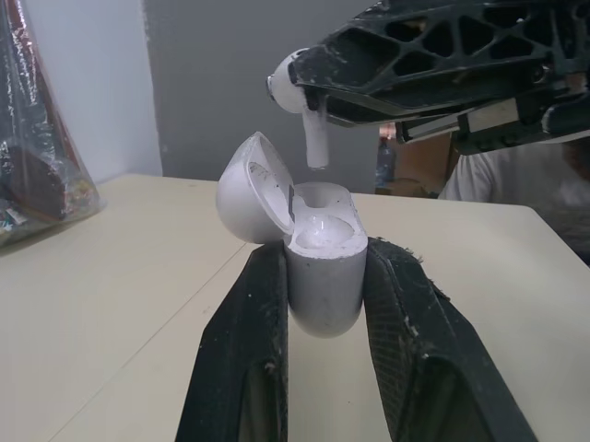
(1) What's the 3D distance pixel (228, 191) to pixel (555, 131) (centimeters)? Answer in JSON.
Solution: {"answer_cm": 8.4}
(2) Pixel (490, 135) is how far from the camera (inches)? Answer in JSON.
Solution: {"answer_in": 4.2}
